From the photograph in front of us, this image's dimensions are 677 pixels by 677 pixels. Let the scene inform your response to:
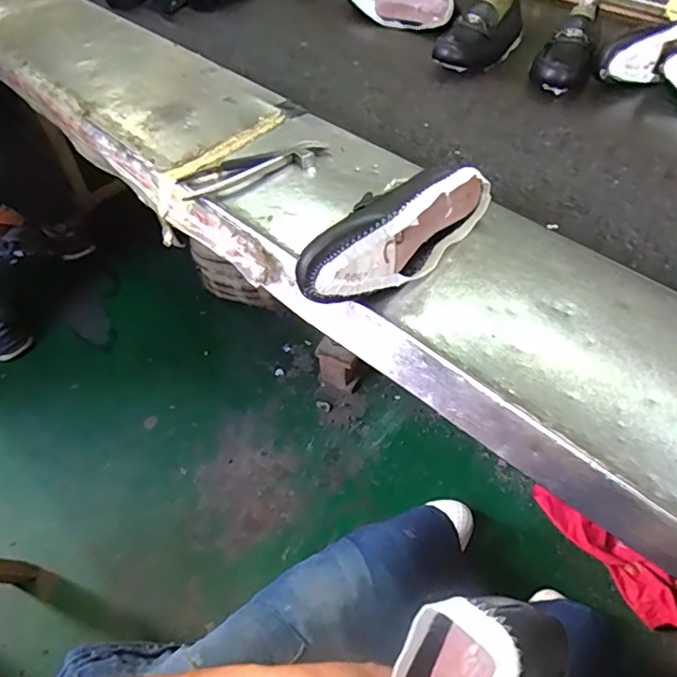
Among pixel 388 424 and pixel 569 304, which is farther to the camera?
pixel 388 424

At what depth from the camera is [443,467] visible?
1151 mm

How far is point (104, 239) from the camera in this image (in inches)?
61.67

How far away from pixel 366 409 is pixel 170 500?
1.553ft

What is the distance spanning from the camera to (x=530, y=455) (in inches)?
17.45

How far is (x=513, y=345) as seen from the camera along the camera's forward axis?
0.493 m

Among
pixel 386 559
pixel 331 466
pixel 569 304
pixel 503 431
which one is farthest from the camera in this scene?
pixel 331 466

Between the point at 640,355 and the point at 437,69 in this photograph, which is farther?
the point at 437,69

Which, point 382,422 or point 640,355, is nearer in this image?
point 640,355

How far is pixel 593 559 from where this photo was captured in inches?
40.40

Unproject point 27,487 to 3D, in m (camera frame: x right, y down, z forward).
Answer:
(-0.684, 0.327, 1.177)

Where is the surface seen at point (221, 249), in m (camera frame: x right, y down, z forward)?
(-0.140, -0.106, 0.639)

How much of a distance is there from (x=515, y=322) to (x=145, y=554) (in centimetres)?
90.1

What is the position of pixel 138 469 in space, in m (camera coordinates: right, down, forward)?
(-0.439, 0.288, 1.175)

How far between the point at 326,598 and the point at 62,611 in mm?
761

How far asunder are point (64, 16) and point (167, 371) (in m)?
0.781

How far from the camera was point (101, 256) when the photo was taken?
1534mm

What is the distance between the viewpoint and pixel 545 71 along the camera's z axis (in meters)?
0.819

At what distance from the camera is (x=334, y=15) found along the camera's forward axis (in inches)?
43.34

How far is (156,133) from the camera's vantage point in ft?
2.466

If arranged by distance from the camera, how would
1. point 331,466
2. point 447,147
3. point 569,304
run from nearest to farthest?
point 569,304 < point 447,147 < point 331,466

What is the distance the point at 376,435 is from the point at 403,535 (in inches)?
24.37

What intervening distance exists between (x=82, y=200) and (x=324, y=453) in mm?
1073
